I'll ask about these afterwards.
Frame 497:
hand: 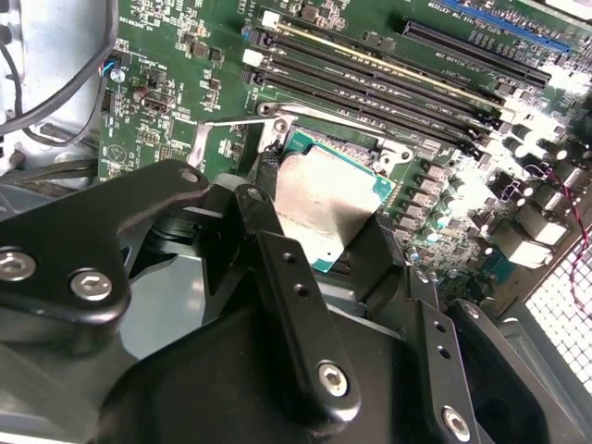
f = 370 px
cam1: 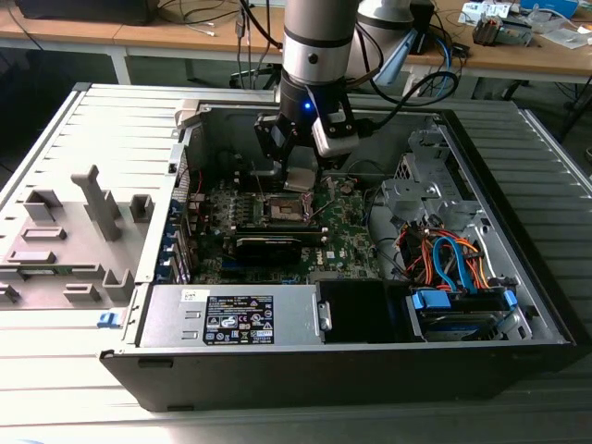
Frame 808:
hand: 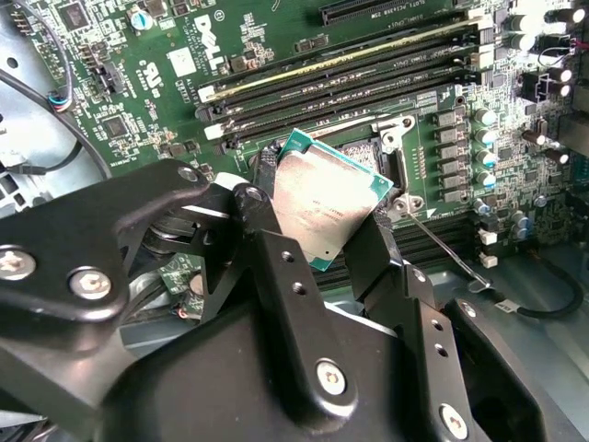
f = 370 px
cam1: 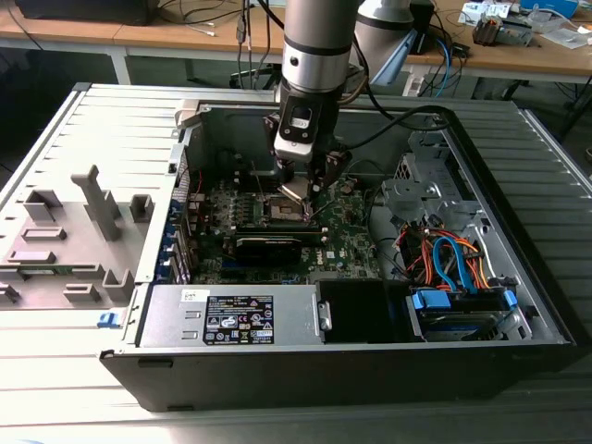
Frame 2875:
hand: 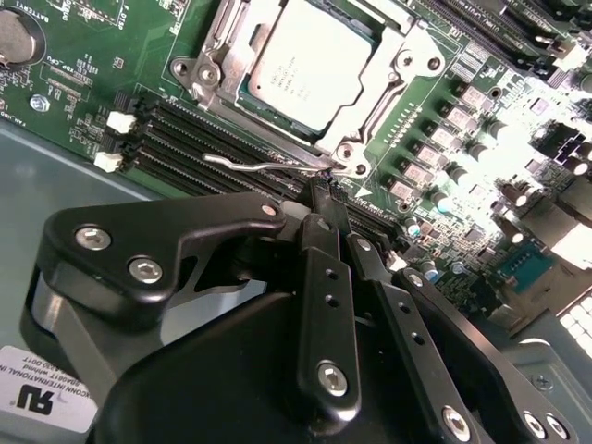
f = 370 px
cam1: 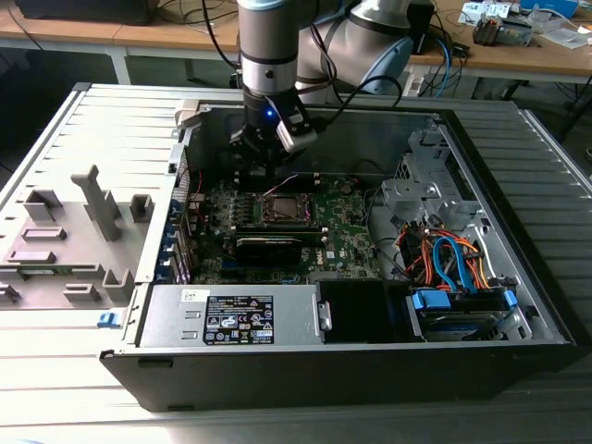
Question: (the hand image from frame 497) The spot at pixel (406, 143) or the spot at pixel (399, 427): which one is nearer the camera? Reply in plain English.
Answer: That's the spot at pixel (399, 427).

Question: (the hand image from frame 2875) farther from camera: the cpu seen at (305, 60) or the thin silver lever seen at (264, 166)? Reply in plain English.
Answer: The thin silver lever.

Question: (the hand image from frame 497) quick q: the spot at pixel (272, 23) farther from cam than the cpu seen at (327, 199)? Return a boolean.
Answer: True

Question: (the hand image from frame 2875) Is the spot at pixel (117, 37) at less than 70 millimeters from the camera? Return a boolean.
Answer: False

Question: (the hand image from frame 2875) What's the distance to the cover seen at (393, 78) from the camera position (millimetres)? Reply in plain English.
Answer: 158 millimeters, roughly.

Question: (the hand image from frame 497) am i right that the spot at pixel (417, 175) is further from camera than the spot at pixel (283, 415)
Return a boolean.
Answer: True

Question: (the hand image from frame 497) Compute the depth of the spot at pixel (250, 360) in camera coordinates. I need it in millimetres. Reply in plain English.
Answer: Roughly 69 millimeters.

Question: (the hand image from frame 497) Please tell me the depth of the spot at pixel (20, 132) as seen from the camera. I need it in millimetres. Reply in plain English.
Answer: Roughly 244 millimeters from the viewpoint.

